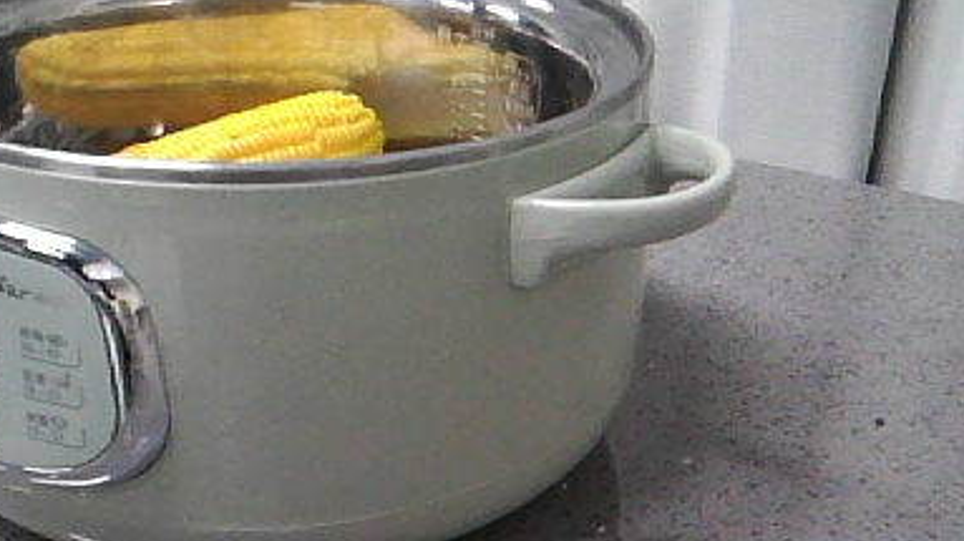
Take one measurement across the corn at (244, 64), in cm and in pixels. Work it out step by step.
Actual size ≈ 17.3 cm
Endpoints: (18, 54), (521, 78)
Size in pixels = √((521 − 18)² + (78 − 54)²) = 504 px
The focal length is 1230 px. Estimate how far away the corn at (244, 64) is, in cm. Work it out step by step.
Distance = focal length × actual size ÷ size in pixels = 1230 × 17.3 ÷ 504 = 42.2 cm
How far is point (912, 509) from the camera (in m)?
0.398
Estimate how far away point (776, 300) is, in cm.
52.3
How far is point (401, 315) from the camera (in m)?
0.301
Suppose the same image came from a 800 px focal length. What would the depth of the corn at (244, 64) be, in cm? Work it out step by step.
Distance = focal length × actual size ÷ size in pixels = 800 × 17.3 ÷ 504 = 27.5 cm
